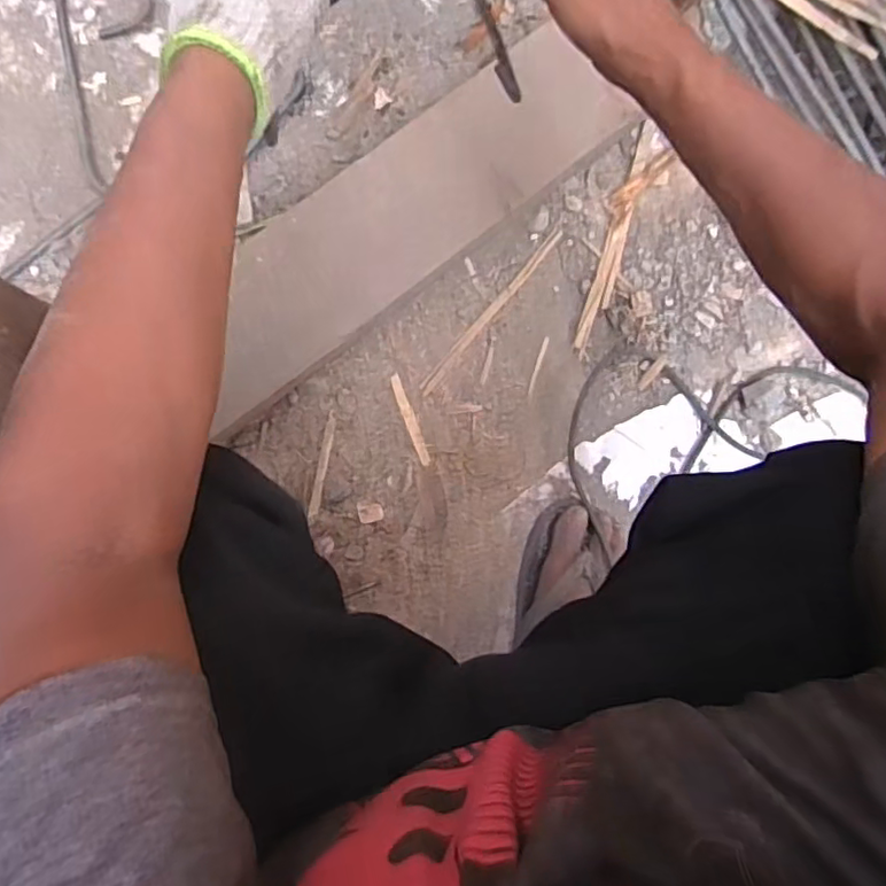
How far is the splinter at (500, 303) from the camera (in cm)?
68.8
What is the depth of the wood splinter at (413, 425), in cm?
67.2
